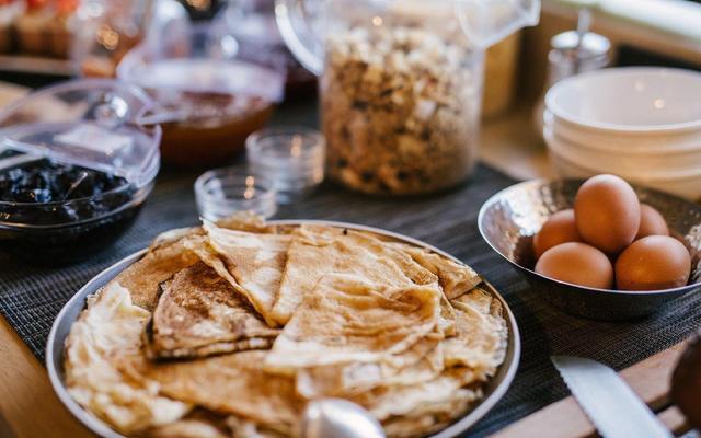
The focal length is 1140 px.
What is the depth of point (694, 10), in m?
1.017
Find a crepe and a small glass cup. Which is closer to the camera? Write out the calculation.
Crepe: at (355, 324), depth: about 69.1 cm
Small glass cup: at (233, 194), depth: about 91.4 cm
Compare the depths: 69.1 < 91.4
Closer: crepe
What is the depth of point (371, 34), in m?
0.900
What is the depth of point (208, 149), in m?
0.954
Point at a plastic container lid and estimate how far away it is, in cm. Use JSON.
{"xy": [200, 67], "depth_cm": 104.0}
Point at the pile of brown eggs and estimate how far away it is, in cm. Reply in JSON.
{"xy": [611, 242], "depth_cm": 75.2}
